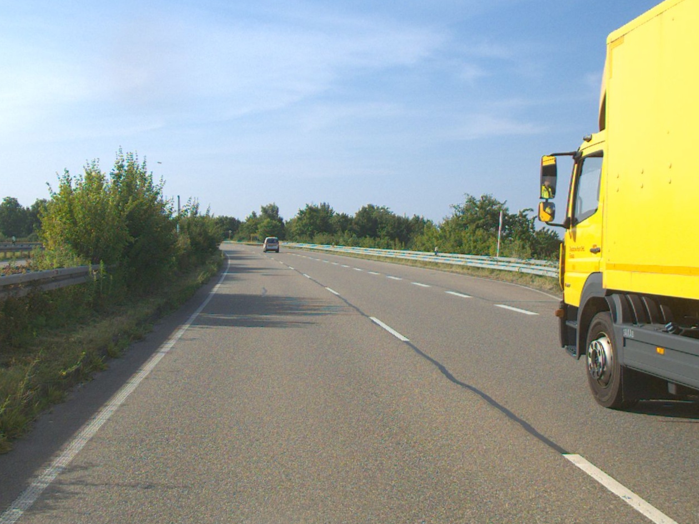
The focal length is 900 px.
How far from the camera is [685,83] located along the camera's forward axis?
6918 mm

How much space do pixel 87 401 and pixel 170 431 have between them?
166cm

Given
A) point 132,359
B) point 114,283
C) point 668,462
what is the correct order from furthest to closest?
1. point 114,283
2. point 132,359
3. point 668,462

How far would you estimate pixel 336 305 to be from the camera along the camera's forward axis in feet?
69.9

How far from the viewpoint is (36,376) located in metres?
8.43

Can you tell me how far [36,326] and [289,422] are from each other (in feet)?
19.0

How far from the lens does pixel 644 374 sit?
778cm

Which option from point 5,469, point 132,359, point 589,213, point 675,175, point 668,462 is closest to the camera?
point 5,469

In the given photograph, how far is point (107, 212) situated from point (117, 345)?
583cm

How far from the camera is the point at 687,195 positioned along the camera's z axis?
6.85 meters

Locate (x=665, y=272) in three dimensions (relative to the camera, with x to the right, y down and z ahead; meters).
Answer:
(2.44, 0.08, 7.11)

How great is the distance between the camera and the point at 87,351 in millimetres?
10595

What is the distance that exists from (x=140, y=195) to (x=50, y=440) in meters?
13.6

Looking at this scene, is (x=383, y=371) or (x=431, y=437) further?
(x=383, y=371)

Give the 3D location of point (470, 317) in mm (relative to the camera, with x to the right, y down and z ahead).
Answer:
(2440, 1063, 18357)

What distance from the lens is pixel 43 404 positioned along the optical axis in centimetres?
794

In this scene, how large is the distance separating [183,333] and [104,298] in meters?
2.62

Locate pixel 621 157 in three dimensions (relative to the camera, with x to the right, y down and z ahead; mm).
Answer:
(2571, -946, 8659)

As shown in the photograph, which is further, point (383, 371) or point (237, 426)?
point (383, 371)

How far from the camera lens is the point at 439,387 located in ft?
31.3

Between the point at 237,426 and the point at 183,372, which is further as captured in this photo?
the point at 183,372

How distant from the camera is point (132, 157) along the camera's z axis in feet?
73.9

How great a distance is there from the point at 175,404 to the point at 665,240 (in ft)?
14.6
